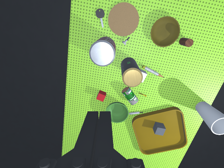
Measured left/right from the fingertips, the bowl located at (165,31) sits 17.4 centimetres right.
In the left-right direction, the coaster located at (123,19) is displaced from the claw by 4.4 centimetres right.
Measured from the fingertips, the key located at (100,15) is 39.1 centimetres away.
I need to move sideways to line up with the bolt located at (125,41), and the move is 5.2 centimetres right.
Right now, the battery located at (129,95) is 38.9 centimetres from the gripper tips.
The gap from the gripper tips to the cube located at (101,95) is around 39.4 centimetres.
